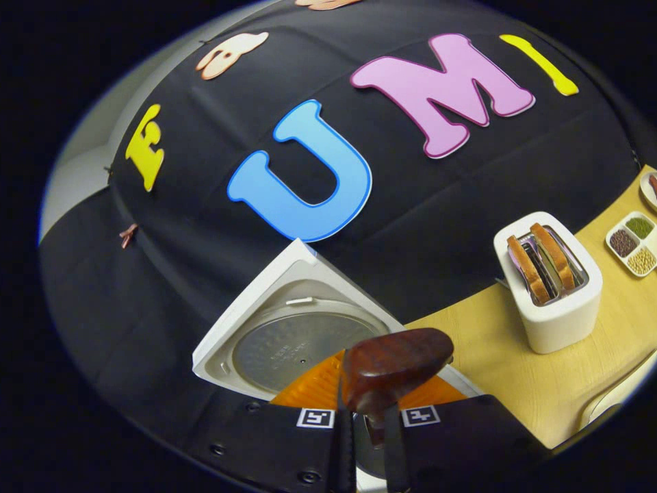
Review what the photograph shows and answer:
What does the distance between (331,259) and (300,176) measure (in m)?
0.22

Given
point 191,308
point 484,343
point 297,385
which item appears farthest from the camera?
point 191,308

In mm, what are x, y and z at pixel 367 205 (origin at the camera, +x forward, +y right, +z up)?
(437, 79, 97)

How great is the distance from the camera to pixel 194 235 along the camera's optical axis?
1.967 feet

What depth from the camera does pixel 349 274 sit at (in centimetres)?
51.6

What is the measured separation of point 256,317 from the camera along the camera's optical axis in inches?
7.23

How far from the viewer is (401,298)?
0.52m

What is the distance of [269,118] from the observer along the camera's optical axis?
0.41 metres

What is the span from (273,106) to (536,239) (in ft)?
1.87

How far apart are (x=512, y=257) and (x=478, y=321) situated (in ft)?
0.76

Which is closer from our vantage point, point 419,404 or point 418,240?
point 419,404

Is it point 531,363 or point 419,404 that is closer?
point 419,404

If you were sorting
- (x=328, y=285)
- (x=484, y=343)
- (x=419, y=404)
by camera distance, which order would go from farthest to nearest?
(x=484, y=343) → (x=328, y=285) → (x=419, y=404)

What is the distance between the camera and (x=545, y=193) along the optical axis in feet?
1.02

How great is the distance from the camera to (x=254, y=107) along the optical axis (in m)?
0.39

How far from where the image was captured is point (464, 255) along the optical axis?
0.43 m

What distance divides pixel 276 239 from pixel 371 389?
19.85 inches

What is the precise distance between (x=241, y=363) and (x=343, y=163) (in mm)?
418

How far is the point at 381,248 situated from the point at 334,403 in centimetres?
42.1

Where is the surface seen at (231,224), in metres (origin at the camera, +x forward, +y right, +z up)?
(0.555, -0.267, 0.069)

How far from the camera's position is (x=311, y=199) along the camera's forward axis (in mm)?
459

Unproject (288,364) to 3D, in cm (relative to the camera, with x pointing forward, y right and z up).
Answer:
(21.6, -5.2, -15.2)
